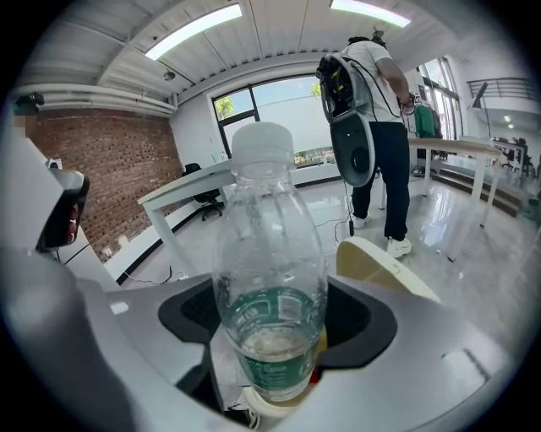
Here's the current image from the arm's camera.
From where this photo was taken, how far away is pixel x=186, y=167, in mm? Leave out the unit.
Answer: 2096
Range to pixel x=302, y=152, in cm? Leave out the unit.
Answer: 266.5
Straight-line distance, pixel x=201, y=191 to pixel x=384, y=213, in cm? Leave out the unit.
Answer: 151.9
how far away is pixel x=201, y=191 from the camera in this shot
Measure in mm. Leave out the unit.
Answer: 411
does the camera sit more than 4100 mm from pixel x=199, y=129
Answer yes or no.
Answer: No
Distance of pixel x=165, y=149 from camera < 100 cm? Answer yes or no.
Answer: No
